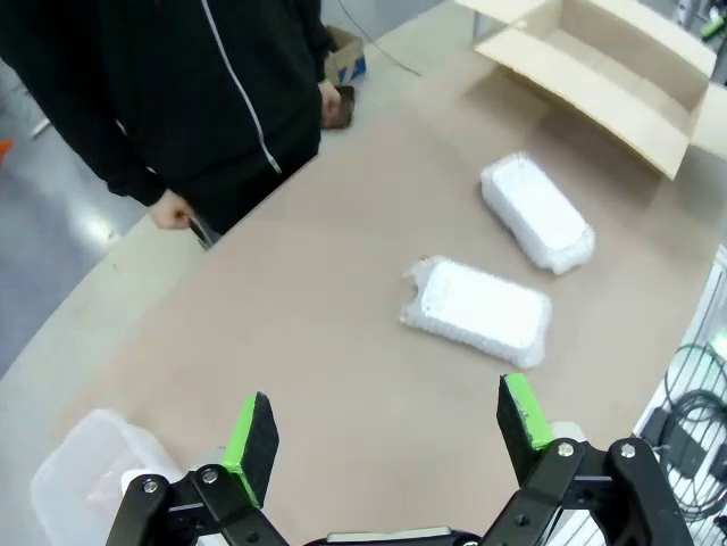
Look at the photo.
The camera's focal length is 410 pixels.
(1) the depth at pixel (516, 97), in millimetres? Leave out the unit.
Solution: 631
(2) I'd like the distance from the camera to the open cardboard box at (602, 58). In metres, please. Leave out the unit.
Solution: 0.666
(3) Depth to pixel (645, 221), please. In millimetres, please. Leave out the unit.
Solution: 522
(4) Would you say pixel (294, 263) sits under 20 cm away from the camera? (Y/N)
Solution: N
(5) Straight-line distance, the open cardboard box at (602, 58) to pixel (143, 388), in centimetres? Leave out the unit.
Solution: 102.0
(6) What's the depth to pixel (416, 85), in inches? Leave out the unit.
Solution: 25.8
